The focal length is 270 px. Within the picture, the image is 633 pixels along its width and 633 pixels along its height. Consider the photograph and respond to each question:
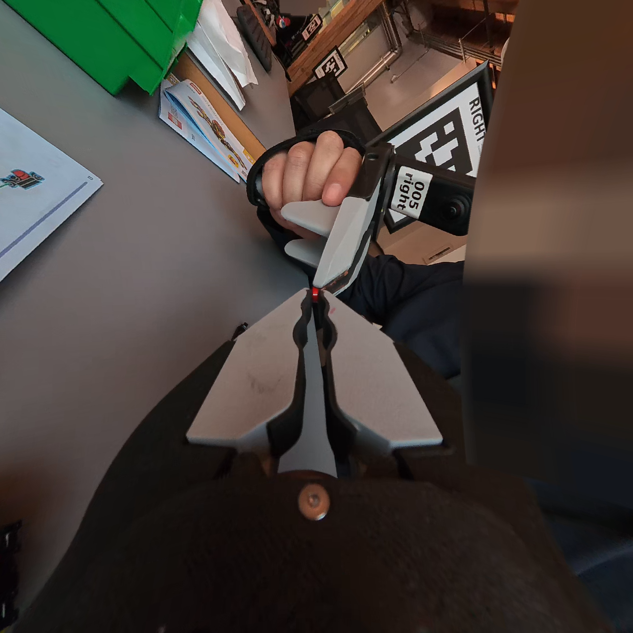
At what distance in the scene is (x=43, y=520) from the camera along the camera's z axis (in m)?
0.10

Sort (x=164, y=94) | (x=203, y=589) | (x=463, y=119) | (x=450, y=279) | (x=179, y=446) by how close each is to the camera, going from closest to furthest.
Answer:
(x=203, y=589)
(x=179, y=446)
(x=164, y=94)
(x=450, y=279)
(x=463, y=119)

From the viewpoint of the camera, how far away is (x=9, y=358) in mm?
107

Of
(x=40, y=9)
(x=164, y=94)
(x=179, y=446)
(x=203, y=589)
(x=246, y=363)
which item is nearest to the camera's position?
(x=203, y=589)

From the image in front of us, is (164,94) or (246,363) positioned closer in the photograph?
(246,363)

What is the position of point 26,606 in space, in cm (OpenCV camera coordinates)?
(-9.2, 9.2, 8.4)

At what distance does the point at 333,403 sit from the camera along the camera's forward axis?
73 millimetres

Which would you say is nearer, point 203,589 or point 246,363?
point 203,589

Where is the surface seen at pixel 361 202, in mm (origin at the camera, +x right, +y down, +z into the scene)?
(28, -70, 163)

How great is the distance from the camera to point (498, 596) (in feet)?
0.13

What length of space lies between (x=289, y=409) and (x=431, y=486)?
0.120 ft

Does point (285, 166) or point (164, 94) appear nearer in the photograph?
point (285, 166)

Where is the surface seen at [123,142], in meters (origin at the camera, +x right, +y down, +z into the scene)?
(-0.156, -0.141, 0.215)

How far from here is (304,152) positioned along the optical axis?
0.671 feet

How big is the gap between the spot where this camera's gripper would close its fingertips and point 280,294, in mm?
162

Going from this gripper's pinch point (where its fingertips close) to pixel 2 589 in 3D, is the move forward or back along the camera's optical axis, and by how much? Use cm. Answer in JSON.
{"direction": "back", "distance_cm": 8.1}

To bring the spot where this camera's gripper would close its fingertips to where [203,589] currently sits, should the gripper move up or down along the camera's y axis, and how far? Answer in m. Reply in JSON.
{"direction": "down", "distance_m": 0.056}

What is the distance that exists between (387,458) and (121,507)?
2.18 inches

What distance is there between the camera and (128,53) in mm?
207

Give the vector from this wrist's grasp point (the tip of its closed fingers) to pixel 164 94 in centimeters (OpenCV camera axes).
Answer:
(-17.2, -23.6, 14.8)

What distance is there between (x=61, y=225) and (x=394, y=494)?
0.20 metres

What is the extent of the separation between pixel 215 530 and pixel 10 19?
1.101 feet

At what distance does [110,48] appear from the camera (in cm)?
20.4

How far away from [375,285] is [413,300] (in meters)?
0.08

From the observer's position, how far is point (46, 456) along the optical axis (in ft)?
0.34

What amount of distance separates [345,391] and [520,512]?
0.142ft

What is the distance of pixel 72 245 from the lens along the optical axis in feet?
0.48
